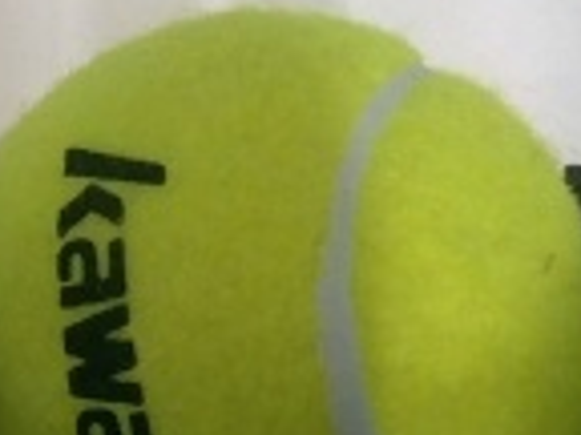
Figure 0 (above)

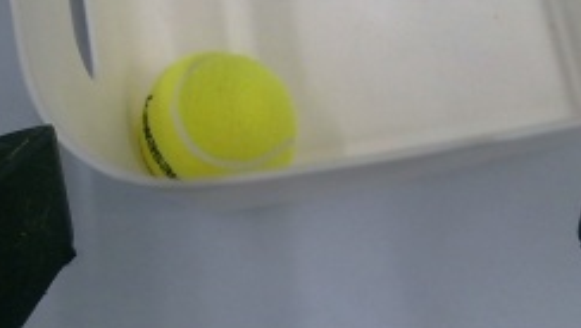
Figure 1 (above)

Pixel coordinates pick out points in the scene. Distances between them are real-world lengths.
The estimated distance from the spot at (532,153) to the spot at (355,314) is 127mm.
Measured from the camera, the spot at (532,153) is 275mm away.
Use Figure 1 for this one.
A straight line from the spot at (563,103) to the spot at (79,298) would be 266mm long.
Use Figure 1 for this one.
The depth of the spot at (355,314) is 255mm.
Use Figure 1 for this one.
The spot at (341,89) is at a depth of 268mm.
